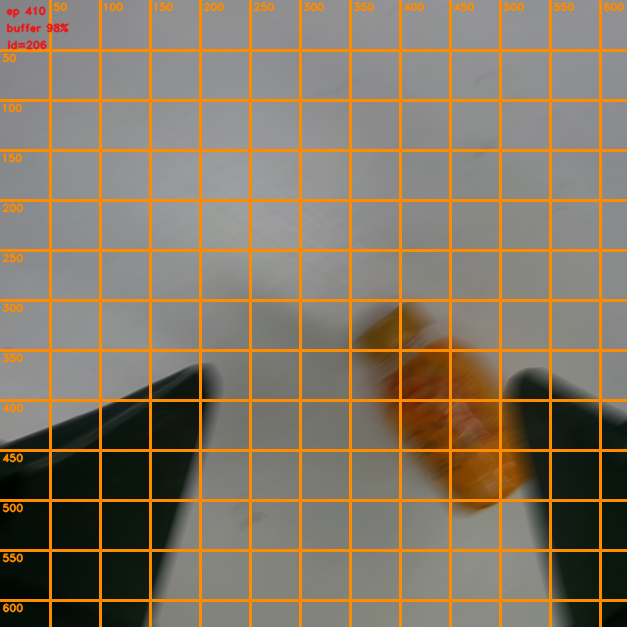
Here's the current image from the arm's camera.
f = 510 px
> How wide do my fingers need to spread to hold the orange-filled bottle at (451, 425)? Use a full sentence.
A grasp on the orange-filled bottle at (451, 425) requires a jaw opening of about 5.7 cm.
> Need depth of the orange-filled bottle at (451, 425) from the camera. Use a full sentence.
The distance between the camera and the orange-filled bottle at (451, 425) comes out to 26.5 cm.
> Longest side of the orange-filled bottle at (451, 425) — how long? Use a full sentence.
The maximum extent of the orange-filled bottle at (451, 425) is roughly 11.7 cm.
